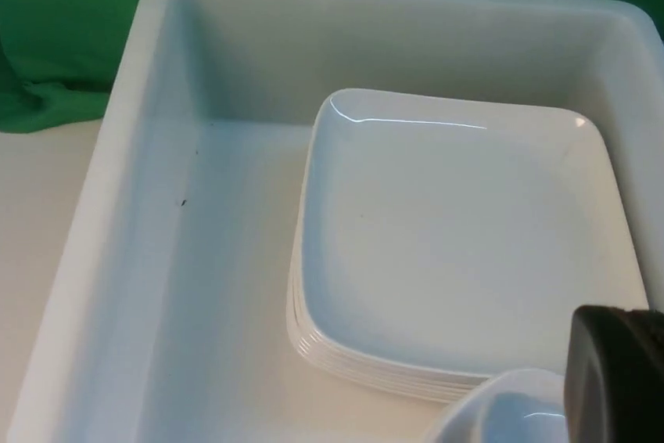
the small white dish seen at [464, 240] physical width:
239 mm
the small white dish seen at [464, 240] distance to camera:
506 mm
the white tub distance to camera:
492 mm
